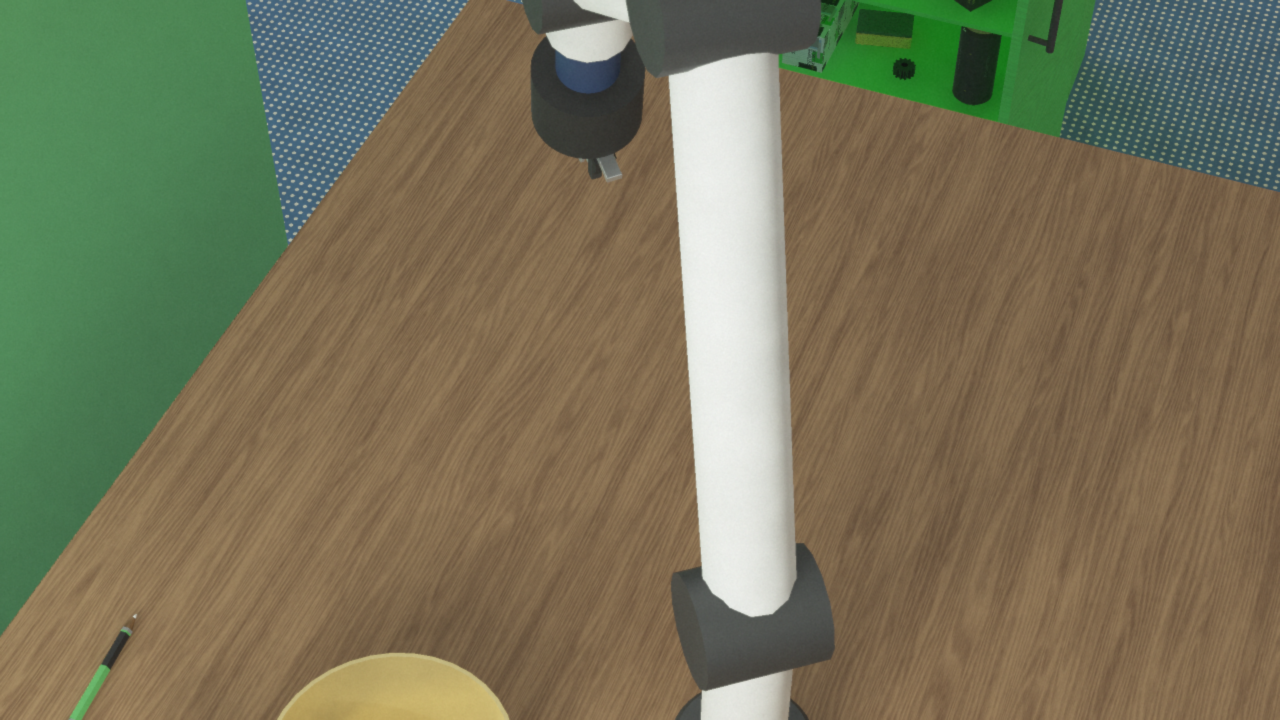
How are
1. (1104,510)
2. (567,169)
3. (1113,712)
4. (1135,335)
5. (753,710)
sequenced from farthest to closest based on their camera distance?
(567,169) > (1135,335) > (1104,510) > (1113,712) > (753,710)

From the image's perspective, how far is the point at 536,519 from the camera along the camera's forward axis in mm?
1644

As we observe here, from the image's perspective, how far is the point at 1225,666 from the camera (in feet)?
5.081

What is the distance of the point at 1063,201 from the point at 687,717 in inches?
26.87

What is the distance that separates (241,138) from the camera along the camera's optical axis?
2344 mm

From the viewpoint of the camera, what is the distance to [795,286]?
1.823 m

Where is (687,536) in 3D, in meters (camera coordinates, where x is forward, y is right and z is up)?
(1.633, 0.038, -0.140)

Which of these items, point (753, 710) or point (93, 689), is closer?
point (753, 710)

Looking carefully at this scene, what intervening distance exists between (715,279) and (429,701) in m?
0.460

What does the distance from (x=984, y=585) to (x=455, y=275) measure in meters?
0.550

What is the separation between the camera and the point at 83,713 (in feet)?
4.965

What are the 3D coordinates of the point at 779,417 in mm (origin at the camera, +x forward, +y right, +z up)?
(1239, 84, -35)

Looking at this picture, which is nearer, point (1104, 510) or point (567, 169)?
point (1104, 510)

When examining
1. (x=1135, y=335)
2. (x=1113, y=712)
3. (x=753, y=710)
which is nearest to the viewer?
(x=753, y=710)

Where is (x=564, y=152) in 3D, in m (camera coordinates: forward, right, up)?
(1.489, -0.055, 0.150)

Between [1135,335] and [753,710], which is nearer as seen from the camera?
[753,710]

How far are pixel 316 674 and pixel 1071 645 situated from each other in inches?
22.45

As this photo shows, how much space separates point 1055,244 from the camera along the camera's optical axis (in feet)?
6.099

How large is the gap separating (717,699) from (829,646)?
9.9cm

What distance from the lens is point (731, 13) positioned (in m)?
1.072

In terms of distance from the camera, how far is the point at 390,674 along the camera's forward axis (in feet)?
4.773

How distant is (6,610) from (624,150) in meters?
0.813

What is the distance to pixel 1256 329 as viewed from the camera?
5.863 ft
